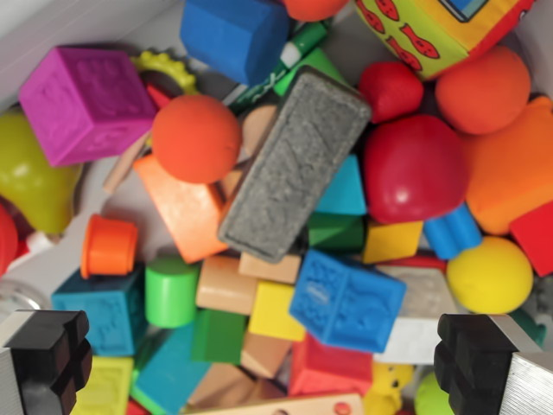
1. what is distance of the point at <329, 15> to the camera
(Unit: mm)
291 mm
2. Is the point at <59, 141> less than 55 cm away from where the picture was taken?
Yep
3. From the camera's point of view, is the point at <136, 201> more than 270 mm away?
Yep
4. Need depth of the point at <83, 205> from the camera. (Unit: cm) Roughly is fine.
36 cm
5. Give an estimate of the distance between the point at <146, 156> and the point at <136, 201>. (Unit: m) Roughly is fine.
0.05 m
